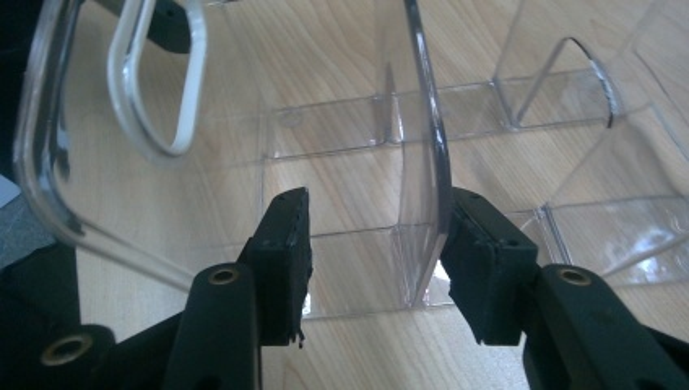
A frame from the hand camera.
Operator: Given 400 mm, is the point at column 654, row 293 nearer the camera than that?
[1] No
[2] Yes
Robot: 2
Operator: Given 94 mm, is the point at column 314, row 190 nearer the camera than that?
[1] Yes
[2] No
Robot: 2
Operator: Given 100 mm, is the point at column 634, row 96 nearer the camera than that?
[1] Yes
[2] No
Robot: 2
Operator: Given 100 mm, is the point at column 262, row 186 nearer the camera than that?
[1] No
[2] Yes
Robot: 1
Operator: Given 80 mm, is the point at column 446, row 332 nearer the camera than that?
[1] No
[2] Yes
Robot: 1
